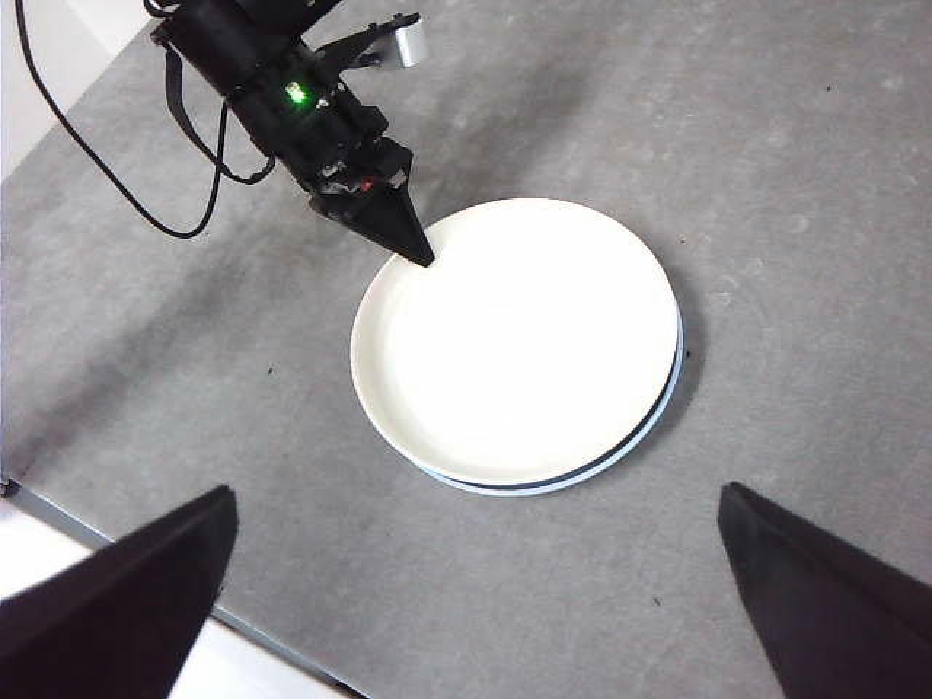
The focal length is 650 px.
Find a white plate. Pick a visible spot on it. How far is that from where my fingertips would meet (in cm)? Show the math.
Where the fingertips would meet: pixel (482, 505), depth ≈ 12.3 cm
White plate: pixel (510, 360), depth ≈ 43.4 cm
Forward = object depth - fingertip depth = 43.4 - 12.3 = 31.1 cm
Right of the fingertips ≈ 2.1 cm
Down from the fingertips ≈ -2.1 cm
Distance = sqrt(forward^2 + right^2 + down^2) = sqrt(31.1^2 + 2.1^2 + (-2.1)^2) = 31.2 cm
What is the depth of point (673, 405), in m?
0.395
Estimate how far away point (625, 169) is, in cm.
49.3
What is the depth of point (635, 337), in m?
0.409
